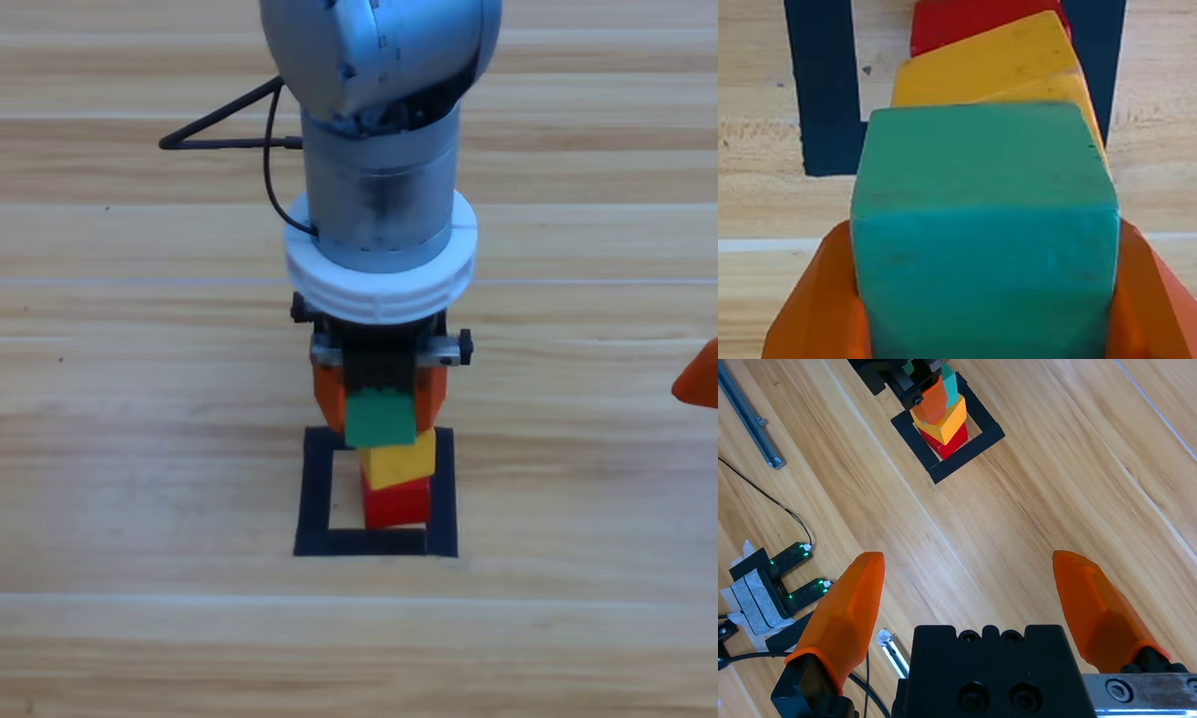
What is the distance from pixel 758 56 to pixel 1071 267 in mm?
142

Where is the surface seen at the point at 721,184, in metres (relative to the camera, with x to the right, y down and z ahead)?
(-0.082, 0.002, 0.235)

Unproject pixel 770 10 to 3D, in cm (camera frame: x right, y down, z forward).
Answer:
(-5.6, -5.0, 20.4)

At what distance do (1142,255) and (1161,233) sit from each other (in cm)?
14.1

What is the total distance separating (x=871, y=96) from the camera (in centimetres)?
21.9

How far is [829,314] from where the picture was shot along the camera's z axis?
10.5cm

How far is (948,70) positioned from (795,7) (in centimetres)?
7.3

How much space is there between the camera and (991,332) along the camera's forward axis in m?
0.112

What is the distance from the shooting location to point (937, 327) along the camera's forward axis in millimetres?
111

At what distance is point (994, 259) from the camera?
105 millimetres

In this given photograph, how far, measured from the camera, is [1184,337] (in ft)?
0.323

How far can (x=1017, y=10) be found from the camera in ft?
0.609

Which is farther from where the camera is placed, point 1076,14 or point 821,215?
point 821,215

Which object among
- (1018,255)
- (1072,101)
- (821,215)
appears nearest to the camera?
(1018,255)

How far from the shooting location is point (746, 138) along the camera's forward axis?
22.6 cm

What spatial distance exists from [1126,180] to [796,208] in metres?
0.116

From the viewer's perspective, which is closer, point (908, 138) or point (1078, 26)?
point (908, 138)

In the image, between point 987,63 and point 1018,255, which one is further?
point 987,63

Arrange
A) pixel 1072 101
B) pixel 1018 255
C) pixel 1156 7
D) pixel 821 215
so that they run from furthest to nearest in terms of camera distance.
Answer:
1. pixel 821 215
2. pixel 1156 7
3. pixel 1072 101
4. pixel 1018 255

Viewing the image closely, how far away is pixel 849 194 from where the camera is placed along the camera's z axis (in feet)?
0.783

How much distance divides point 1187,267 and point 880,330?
0.587 feet

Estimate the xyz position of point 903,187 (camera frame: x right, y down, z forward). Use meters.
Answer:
(-0.009, 0.001, 0.106)

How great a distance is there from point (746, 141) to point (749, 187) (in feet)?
0.061
